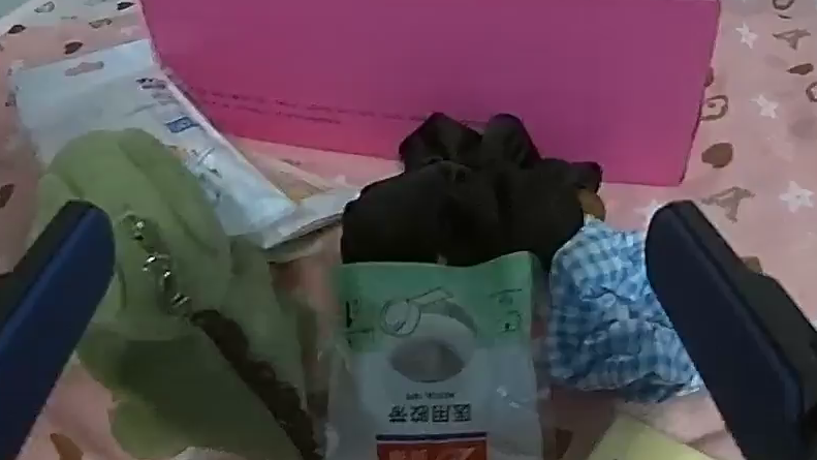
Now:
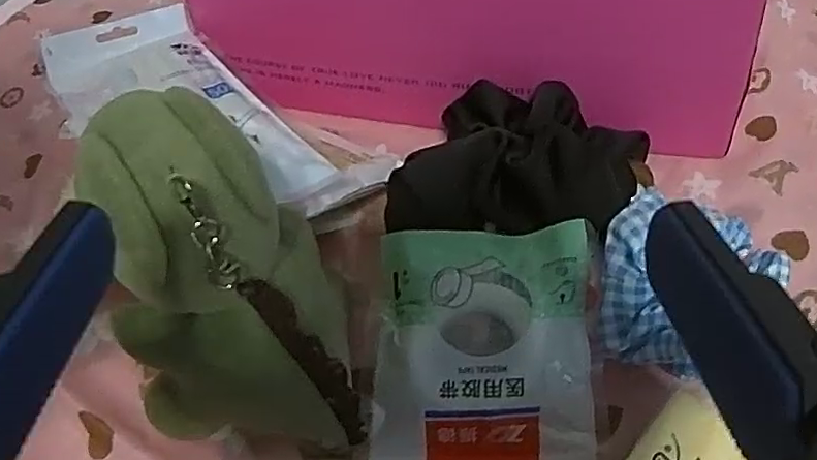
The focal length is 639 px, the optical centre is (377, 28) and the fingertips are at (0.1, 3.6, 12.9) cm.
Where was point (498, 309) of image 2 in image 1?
[445, 338]
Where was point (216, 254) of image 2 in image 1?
[168, 287]
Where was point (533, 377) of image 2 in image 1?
[480, 403]
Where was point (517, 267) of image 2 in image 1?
[464, 297]
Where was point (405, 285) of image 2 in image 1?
[356, 315]
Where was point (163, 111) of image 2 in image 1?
[118, 152]
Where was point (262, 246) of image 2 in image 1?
[214, 278]
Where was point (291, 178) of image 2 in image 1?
[248, 210]
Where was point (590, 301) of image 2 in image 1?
[536, 329]
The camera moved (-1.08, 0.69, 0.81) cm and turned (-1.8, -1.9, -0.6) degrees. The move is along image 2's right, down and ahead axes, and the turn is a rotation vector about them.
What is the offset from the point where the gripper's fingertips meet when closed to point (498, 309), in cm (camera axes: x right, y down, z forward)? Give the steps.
Match in image 1: (445, 338)
Lens distortion: too large to triangulate
Depth by eye ≈ 18.6 cm
Right of the camera ≈ 3.8 cm
Down from the camera ≈ 8.9 cm
Offset = (right, down, depth) - fingertips = (3.8, 8.9, 18.6) - (0.1, 3.6, 12.9) = (3.7, 5.3, 5.7) cm
Would closing now pinch that exact spot? no
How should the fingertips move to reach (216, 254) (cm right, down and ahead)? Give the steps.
Match in image 1: (168, 287)
Lens distortion: too large to triangulate
Depth by eye ≈ 15.7 cm
Right of the camera ≈ -4.2 cm
Down from the camera ≈ 6.0 cm
Offset = (right, down, depth) - fingertips = (-4.2, 6.0, 15.7) - (0.1, 3.6, 12.9) = (-4.3, 2.4, 2.8) cm
Would closing now pinch that exact spot? no
